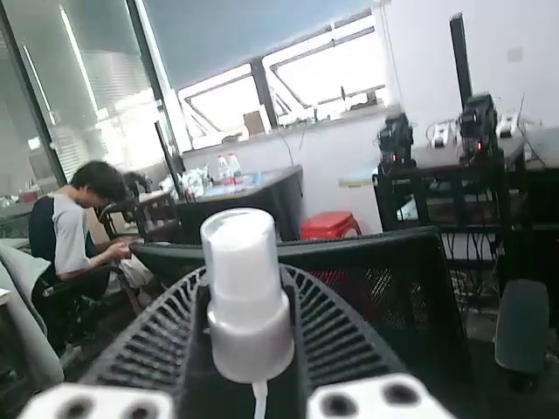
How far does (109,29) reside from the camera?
9.050ft

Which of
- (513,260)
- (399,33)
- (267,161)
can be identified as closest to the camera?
(513,260)

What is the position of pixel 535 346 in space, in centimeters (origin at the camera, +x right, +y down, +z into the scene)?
(38.3, 20.8, 58.1)

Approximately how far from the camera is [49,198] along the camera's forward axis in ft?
5.711

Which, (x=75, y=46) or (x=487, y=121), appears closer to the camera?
(x=487, y=121)

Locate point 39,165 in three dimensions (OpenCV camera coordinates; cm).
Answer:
(-143.0, -23.8, 242.5)

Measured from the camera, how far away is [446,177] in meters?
1.133

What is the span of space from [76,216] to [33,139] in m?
0.997

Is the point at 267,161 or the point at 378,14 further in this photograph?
the point at 267,161

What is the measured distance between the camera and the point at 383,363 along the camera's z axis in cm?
8.5

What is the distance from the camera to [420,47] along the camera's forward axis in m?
1.787

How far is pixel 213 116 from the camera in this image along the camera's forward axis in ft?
8.933

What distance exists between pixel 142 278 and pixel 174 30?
172.7 cm

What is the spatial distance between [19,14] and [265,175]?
1.836 meters

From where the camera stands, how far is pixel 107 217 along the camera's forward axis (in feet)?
6.678

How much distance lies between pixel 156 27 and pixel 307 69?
123.6 cm

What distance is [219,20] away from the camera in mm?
2434

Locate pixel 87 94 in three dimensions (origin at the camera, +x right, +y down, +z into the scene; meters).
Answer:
(-1.267, -0.744, 2.701)

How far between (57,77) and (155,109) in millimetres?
655

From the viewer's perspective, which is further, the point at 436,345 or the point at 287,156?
the point at 287,156

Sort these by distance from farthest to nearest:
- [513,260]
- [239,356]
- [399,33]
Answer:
1. [399,33]
2. [513,260]
3. [239,356]

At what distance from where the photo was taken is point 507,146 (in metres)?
1.221

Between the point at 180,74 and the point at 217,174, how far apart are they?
78.2 centimetres
